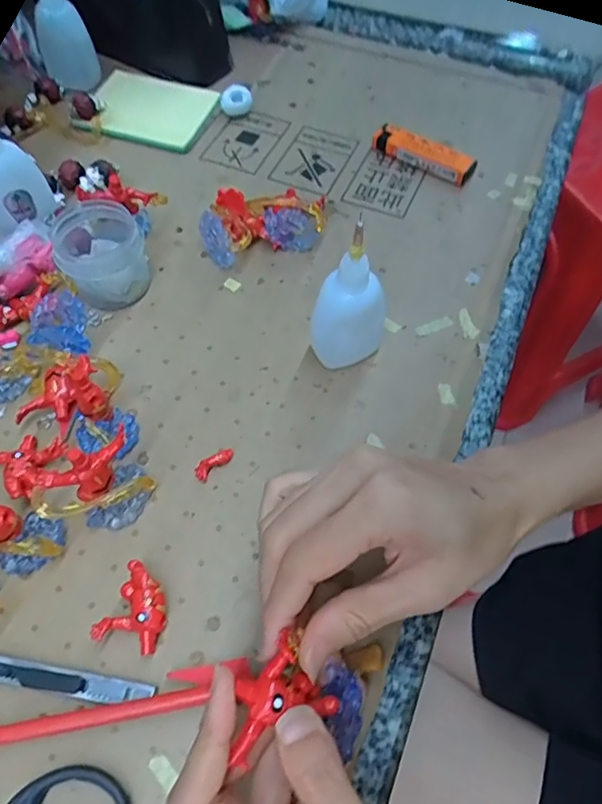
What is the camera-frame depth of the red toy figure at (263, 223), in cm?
38.3
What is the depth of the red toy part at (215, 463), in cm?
31.1
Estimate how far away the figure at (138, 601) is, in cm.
26.8
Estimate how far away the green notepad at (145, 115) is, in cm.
46.3
